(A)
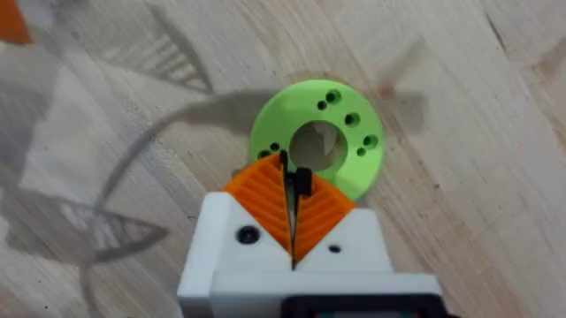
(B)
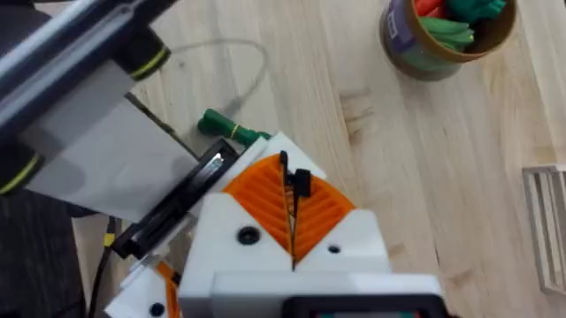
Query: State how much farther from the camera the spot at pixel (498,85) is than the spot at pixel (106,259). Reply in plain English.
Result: Around 10.5 cm, I think.
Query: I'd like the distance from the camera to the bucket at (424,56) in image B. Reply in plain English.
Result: About 40.2 cm.
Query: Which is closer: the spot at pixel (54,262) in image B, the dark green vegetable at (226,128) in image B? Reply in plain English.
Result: The nearer one is the dark green vegetable at (226,128) in image B.
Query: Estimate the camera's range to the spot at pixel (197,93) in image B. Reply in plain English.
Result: Roughly 41.9 cm.
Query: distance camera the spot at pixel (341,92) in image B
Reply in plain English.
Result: Around 44.9 cm.
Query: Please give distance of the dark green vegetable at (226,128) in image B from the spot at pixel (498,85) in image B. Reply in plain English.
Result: Estimated: 41.3 cm.
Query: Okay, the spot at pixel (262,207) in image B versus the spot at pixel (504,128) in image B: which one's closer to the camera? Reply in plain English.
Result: The spot at pixel (262,207) in image B is nearer.
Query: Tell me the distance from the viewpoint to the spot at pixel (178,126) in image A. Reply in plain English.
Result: Around 21.6 cm.
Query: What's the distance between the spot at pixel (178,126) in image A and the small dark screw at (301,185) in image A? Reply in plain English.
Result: About 9.6 cm, straight-line.
